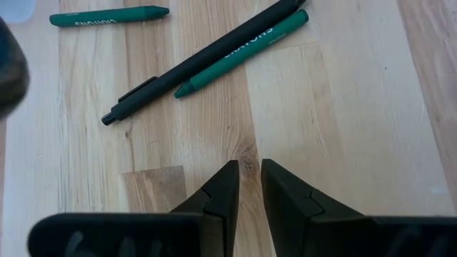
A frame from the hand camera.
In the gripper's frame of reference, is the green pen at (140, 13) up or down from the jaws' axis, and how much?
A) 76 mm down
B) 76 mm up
B
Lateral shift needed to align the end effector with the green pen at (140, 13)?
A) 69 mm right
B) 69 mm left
B
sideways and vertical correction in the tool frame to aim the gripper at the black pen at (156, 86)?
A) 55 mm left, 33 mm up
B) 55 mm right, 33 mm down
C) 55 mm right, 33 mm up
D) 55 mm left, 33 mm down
A
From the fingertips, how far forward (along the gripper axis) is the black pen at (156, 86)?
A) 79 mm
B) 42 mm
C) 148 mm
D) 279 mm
B
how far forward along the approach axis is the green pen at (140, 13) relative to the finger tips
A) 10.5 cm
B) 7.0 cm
B
